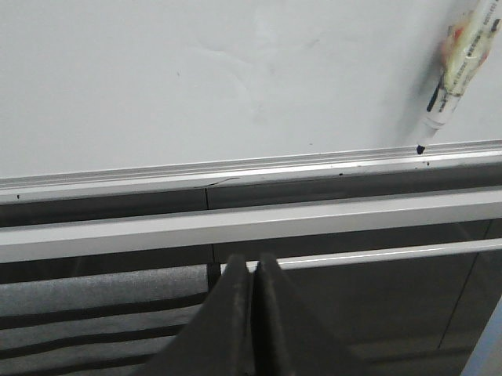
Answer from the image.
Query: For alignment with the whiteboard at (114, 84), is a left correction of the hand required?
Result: Yes
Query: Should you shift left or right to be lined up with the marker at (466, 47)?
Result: Right, as far as I can tell.
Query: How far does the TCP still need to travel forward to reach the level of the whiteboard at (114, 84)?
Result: 13.8 cm forward.
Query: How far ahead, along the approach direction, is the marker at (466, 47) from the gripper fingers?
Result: It's 13.0 cm.
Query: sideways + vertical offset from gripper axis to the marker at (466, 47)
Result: It's 12.2 cm right and 6.1 cm up in the gripper's frame.
